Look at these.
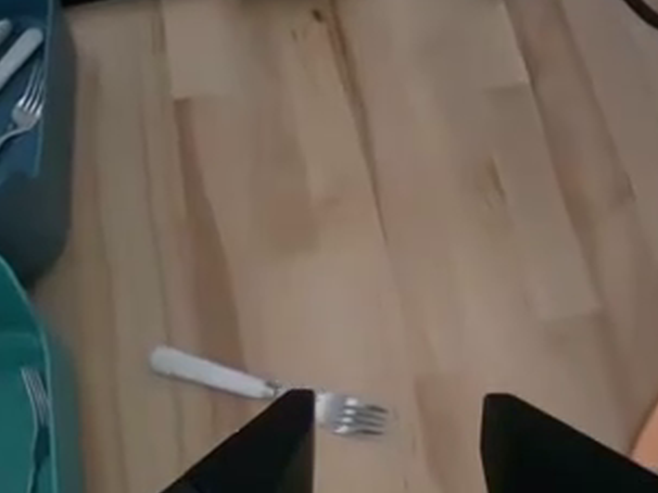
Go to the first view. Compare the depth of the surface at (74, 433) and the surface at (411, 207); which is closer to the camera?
the surface at (74, 433)
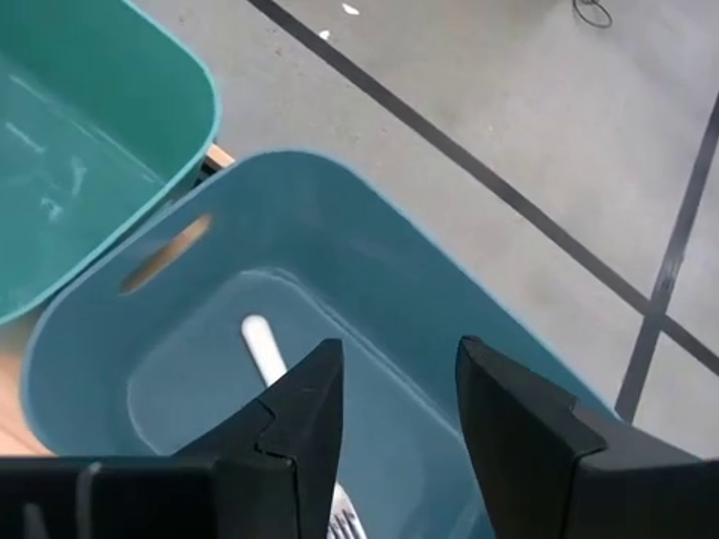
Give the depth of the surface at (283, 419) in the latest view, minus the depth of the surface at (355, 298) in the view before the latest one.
-42.6 centimeters
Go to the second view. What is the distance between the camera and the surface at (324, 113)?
approx. 149.3 centimeters
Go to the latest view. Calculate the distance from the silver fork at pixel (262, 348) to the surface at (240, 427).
approx. 26.1 centimeters
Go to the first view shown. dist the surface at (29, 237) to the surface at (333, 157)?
approx. 22.2 centimeters
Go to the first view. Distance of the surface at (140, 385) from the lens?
approx. 47.8 centimeters
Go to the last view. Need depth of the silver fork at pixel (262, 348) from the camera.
approx. 32.0 centimeters
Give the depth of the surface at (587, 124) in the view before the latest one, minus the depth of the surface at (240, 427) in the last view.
47.4 centimeters
